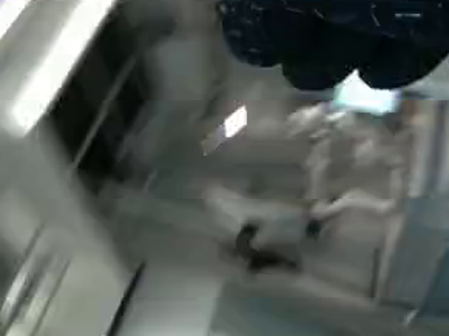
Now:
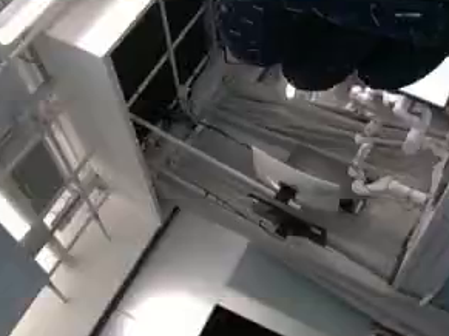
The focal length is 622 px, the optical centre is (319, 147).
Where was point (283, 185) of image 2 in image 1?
[246, 220]
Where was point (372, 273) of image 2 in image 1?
[352, 292]
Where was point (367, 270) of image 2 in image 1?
[346, 290]
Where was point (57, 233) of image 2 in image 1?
[21, 315]
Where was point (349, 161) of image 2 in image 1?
[305, 185]
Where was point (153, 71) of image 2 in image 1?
[96, 124]
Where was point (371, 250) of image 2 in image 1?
[345, 268]
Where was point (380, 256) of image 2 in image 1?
[356, 273]
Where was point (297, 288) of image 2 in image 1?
[279, 323]
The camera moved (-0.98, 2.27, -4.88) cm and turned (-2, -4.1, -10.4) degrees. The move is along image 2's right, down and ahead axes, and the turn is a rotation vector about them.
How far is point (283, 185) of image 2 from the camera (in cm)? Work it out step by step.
Same point in image 1: (246, 220)
Lens distortion: small
Corrected for the turn = (246, 220) rotated by (2, 4.1, 10.4) degrees = (281, 188)
Shift in y = 188 − 185 = 3 px, too small to triangulate
Depth ≈ 346.5 cm
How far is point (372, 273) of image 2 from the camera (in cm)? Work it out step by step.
Same point in image 1: (352, 292)
Lens distortion: small
Corrected for the turn = (352, 292) rotated by (2, 4.1, 10.4) degrees = (371, 278)
Shift in y = 278 − 273 = 5 px, too small to triangulate
Depth ≈ 412.0 cm
